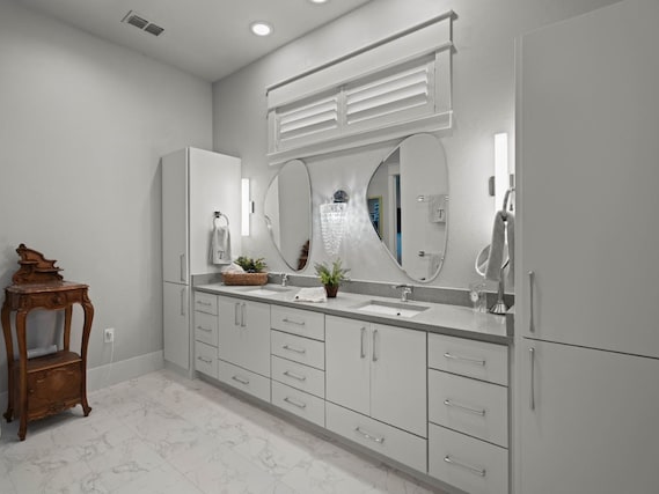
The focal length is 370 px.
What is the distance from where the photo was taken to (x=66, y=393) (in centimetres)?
243

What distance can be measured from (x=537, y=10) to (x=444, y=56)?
0.50m

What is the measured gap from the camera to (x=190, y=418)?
2.51 meters

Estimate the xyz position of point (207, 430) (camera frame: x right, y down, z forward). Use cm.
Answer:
(-79, 119, 235)

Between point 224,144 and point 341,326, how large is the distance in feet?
8.16

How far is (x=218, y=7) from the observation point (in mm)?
2664

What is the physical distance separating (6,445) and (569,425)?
2.95 meters

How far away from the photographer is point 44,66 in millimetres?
2676

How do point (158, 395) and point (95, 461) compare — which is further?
point (158, 395)

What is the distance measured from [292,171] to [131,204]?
1.46m

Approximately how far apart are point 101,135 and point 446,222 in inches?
111

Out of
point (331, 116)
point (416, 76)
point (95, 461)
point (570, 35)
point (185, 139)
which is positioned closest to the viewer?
point (570, 35)

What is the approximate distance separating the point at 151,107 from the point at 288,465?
3.14 metres

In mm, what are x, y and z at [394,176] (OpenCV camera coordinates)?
(437, -482, 2543)

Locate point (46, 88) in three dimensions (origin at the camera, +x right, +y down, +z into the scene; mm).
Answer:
(-2127, -1192, 2686)

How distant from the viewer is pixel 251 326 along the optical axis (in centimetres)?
268

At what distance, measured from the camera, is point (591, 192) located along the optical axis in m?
1.38

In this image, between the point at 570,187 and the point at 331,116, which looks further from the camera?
the point at 331,116

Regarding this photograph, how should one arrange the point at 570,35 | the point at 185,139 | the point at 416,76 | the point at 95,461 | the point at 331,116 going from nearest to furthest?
the point at 570,35
the point at 95,461
the point at 416,76
the point at 331,116
the point at 185,139

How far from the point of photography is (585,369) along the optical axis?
1400 mm

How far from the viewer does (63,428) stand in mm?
2343

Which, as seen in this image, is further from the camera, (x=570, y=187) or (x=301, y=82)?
(x=301, y=82)

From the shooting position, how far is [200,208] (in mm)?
3218
